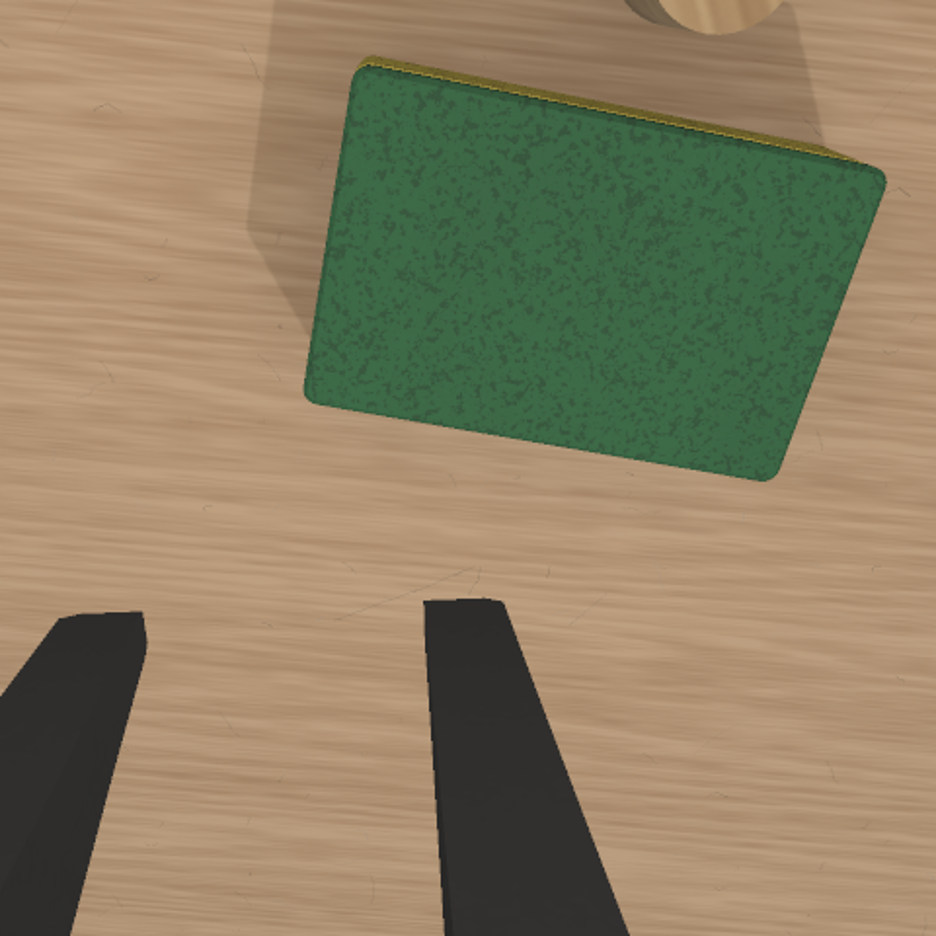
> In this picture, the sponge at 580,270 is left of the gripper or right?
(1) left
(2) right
(2) right
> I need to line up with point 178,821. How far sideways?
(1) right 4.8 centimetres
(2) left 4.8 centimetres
(2) left 4.8 centimetres
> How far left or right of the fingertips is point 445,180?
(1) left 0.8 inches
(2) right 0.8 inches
(2) right 0.8 inches
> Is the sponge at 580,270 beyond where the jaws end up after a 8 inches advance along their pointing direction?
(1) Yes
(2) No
(2) No
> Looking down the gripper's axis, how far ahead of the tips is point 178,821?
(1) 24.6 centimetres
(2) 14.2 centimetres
(2) 14.2 centimetres
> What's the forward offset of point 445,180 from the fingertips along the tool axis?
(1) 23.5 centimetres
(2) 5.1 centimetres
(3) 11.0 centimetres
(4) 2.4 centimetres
(3) 11.0 centimetres
